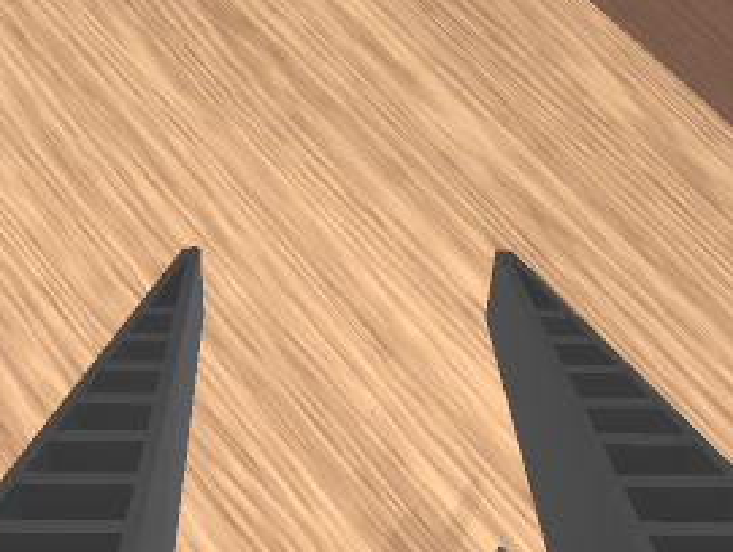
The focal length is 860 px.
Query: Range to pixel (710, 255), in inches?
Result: 16.6
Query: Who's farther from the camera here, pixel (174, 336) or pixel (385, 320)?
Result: pixel (385, 320)
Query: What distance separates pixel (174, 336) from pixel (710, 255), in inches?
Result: 13.9
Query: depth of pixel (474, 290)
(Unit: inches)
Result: 15.4
